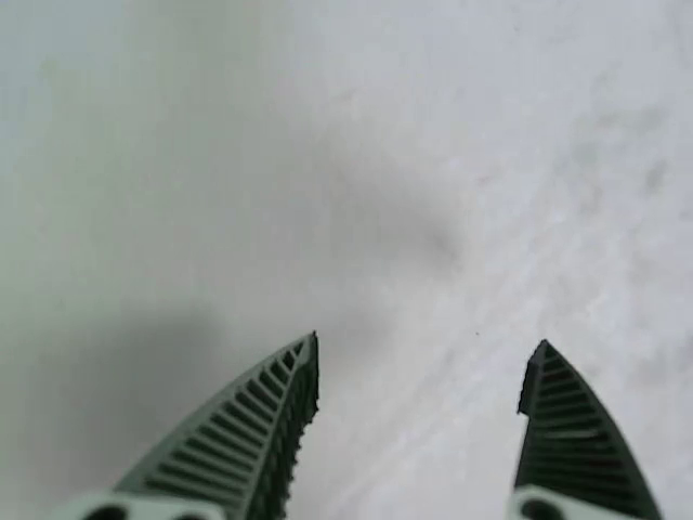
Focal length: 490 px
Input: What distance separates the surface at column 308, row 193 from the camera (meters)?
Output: 0.148
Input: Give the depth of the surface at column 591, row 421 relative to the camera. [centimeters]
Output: 9.2
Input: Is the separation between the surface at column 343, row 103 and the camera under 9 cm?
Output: No.
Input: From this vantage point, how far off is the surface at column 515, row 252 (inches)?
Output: 5.9
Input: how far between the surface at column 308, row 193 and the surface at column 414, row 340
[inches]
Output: 2.2
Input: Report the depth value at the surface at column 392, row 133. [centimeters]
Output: 14.7
